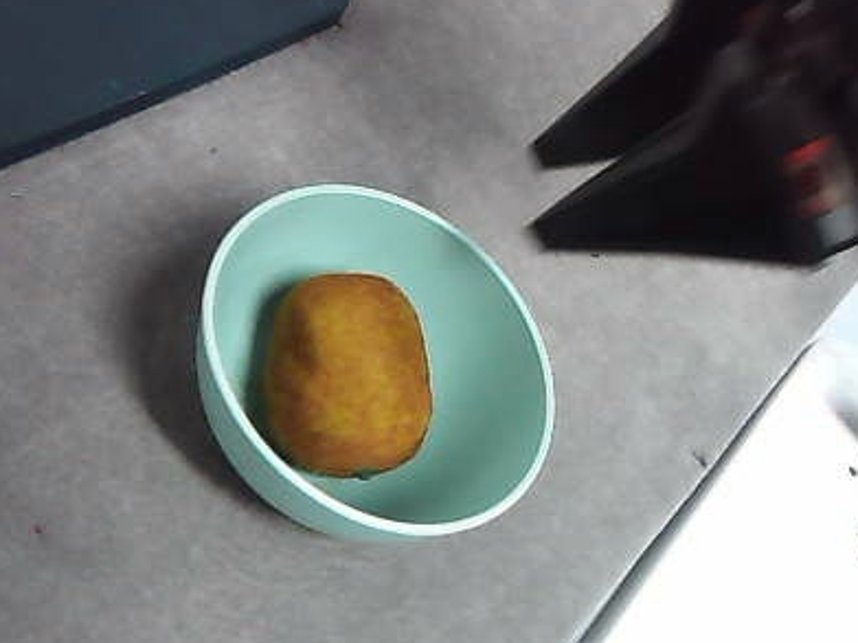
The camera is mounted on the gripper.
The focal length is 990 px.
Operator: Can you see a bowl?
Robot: Yep
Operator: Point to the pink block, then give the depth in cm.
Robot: This photo doesn't show any pink block.
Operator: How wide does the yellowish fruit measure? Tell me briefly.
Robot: 5.4 centimeters wide.
